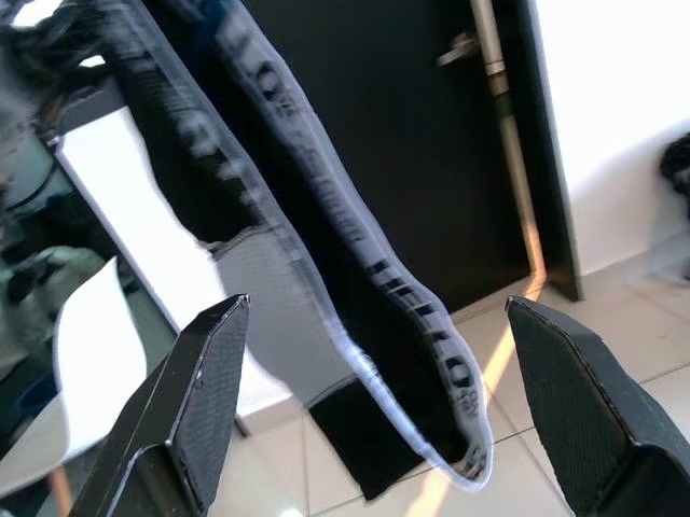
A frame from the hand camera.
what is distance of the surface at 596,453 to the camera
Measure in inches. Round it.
About 3 in.
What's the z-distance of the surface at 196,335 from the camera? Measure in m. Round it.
About 0.09 m.
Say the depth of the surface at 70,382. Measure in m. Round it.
About 0.95 m.
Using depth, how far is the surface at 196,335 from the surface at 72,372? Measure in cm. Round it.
About 107 cm.
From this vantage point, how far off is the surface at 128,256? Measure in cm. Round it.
About 107 cm.
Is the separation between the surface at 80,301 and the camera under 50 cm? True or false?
False.
